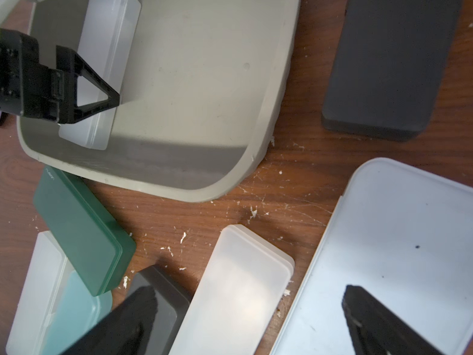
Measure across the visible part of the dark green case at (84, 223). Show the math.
Actual size ~ 8.1 cm
Endpoints: (57, 241), (106, 209)
Size in the image = sqrt((106 - 57)**2 + (241 - 209)**2) = 59 px
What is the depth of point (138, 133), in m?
0.26
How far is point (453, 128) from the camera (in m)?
0.14
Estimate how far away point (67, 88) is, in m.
0.21
